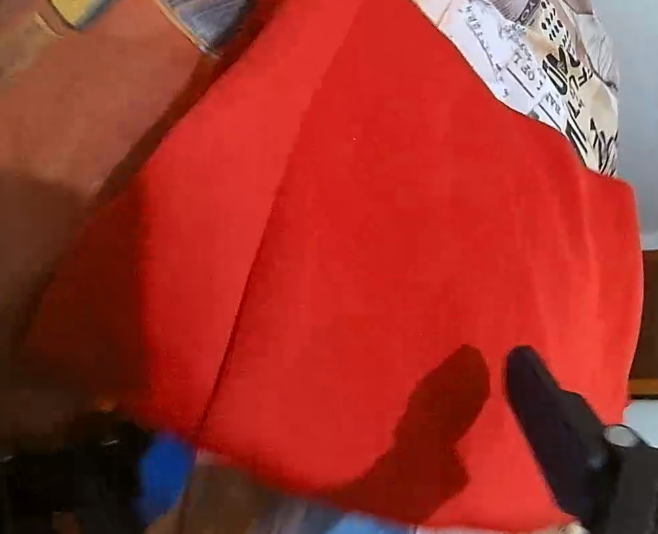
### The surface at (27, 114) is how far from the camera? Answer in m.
0.084 meters

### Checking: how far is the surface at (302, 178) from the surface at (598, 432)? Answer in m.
0.100 meters

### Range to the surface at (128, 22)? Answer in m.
0.112 meters

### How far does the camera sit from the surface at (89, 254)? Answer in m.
0.084 meters

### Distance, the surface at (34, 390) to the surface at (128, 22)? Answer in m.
0.117 meters

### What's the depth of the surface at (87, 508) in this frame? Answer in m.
0.057 meters

